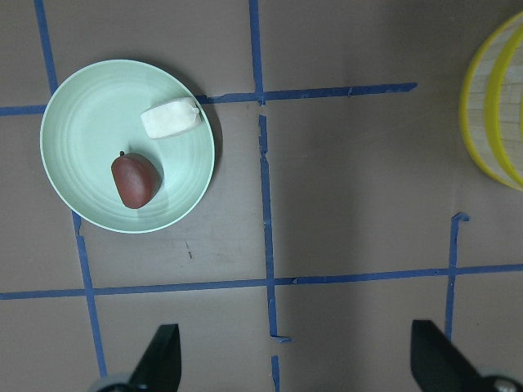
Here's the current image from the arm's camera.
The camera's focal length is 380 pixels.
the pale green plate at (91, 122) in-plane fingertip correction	left: 22 cm, up: 11 cm
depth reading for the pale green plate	45 cm
